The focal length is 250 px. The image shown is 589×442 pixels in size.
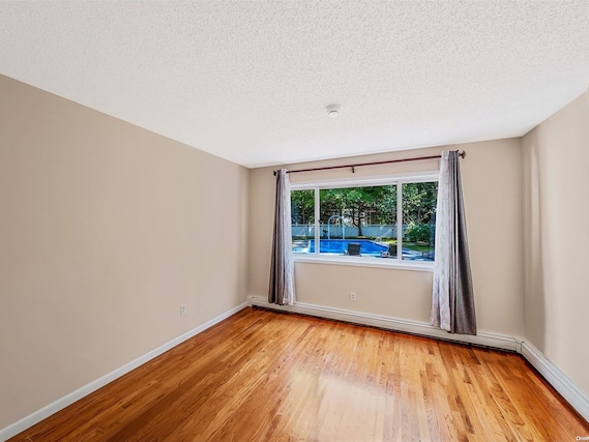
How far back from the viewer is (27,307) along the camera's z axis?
159 centimetres

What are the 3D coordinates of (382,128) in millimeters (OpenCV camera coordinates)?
(849, -903, 2503)

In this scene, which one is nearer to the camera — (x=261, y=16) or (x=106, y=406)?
(x=261, y=16)

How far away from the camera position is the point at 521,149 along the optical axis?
2815 millimetres

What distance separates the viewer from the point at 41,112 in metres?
1.67

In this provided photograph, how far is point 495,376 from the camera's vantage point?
92.4 inches

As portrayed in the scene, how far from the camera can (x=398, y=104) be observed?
6.54 ft

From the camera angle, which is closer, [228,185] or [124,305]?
[124,305]

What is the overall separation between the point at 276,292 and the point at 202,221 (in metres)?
1.56

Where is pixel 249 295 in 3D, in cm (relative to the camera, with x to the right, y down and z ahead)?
(-76, 124, 413)

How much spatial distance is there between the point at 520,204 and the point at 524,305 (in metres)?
1.08

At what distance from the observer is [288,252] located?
380 cm

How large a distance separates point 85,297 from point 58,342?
33cm

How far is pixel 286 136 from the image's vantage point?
265 centimetres

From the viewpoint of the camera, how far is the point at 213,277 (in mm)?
3360

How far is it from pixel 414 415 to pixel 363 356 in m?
0.81

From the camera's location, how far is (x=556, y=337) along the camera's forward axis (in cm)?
224

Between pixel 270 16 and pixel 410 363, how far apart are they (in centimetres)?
298

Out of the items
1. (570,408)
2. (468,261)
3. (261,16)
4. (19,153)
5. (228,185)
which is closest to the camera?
(261,16)

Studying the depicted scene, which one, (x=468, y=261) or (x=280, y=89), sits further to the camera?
(x=468, y=261)

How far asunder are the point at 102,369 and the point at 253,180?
3.02 meters

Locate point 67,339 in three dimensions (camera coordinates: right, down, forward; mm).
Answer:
(-1725, 894, 1799)

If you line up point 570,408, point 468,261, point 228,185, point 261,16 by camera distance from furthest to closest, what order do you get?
1. point 228,185
2. point 468,261
3. point 570,408
4. point 261,16
